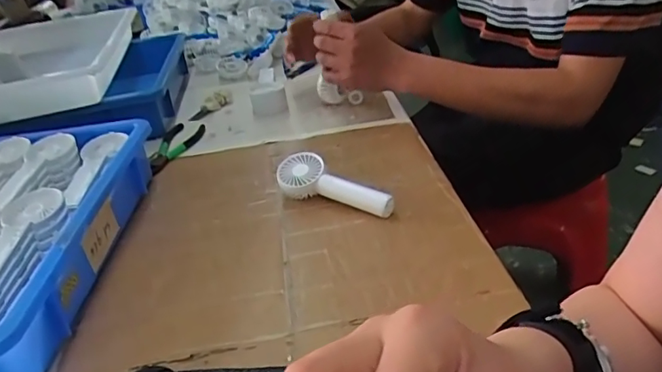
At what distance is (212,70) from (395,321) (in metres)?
0.92

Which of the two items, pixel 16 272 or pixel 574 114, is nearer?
pixel 16 272

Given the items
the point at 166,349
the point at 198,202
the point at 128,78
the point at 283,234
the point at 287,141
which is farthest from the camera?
the point at 128,78

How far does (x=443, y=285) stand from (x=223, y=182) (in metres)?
0.32

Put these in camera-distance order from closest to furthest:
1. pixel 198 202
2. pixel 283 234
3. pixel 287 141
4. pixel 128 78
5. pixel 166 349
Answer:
pixel 166 349 → pixel 283 234 → pixel 198 202 → pixel 287 141 → pixel 128 78

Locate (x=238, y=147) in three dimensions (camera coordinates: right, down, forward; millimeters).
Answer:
(-132, -55, 730)

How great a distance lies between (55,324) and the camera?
0.42 m

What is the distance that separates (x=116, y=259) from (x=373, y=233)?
269 millimetres

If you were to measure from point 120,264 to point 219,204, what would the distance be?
0.433 feet

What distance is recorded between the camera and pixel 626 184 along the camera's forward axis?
1808 mm

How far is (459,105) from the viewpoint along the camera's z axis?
0.81 m

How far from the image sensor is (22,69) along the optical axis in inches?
32.00

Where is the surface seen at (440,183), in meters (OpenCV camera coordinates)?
(0.128, -0.003, 0.596)

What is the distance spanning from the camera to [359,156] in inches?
26.41

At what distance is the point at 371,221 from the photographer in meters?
0.55

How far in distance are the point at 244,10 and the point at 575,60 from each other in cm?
72.7

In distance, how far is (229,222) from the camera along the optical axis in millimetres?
570

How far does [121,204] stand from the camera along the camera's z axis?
561 millimetres

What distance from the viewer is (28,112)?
69.1 centimetres

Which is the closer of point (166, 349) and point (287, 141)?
point (166, 349)

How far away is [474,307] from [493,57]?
0.71m

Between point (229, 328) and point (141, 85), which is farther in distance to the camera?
point (141, 85)

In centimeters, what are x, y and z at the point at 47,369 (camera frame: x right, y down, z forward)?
(-22.9, 14.9, 41.3)
